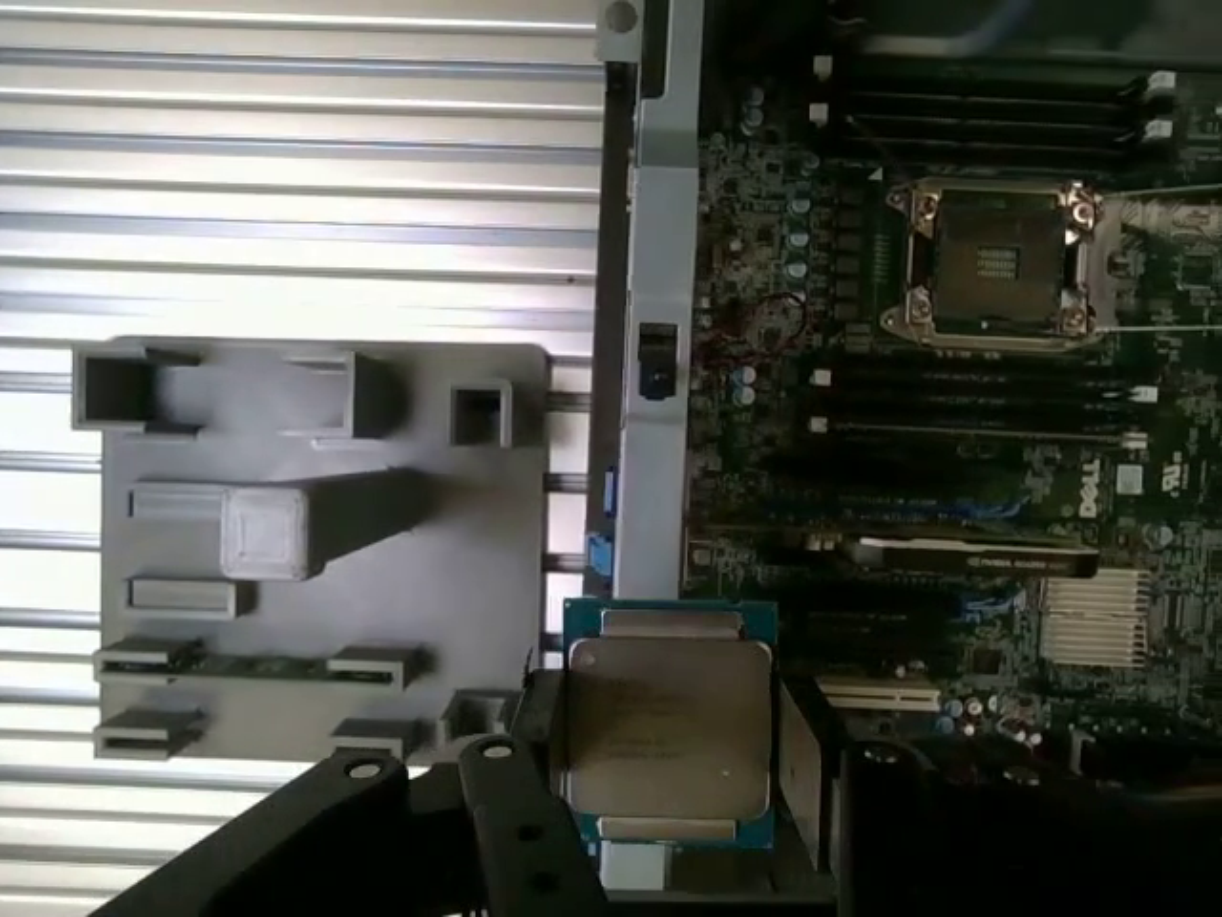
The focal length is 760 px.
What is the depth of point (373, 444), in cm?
36.6
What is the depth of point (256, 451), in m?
0.367
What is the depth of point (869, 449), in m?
0.343
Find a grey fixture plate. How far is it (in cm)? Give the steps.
Pixel: (451, 587)
Opposite edges: (103, 546), (540, 555)
Apparent span = sqrt((540 - 103)^2 + (555 - 546)^2) = 437 px
Physical span ≈ 21.6 cm
Distance from the camera = focal length * physical span / apparent span = 760 * 21.6 / 437 = 37.6 cm
